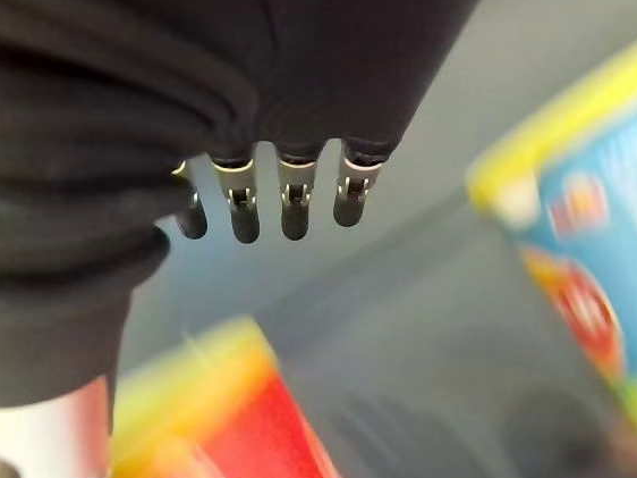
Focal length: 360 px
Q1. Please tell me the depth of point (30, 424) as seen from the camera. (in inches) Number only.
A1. 2.4

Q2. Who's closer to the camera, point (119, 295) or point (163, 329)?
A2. point (119, 295)

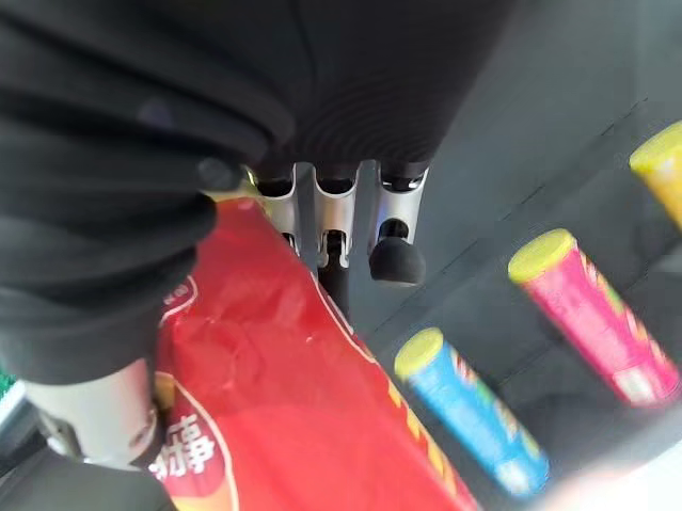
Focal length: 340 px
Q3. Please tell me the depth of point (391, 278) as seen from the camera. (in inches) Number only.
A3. 4.7

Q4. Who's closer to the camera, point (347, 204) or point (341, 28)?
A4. point (341, 28)

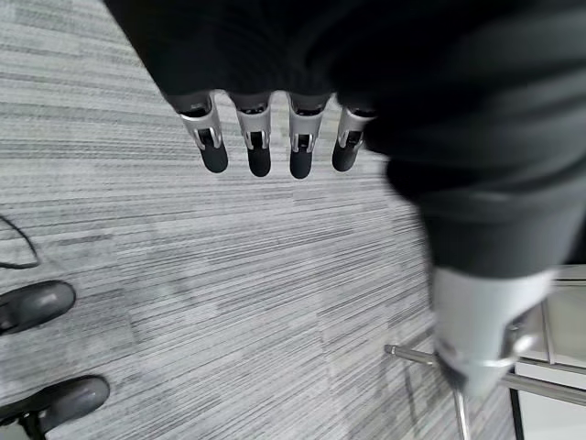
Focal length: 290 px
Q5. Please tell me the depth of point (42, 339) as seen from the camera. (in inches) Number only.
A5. 18.8

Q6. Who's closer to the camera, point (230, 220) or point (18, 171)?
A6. point (18, 171)

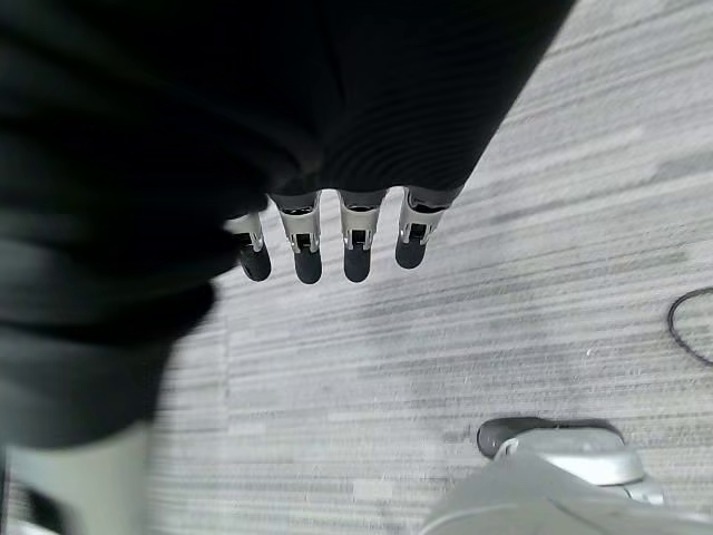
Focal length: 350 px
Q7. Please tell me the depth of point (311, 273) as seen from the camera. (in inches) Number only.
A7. 7.6

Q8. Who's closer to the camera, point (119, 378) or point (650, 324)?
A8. point (119, 378)

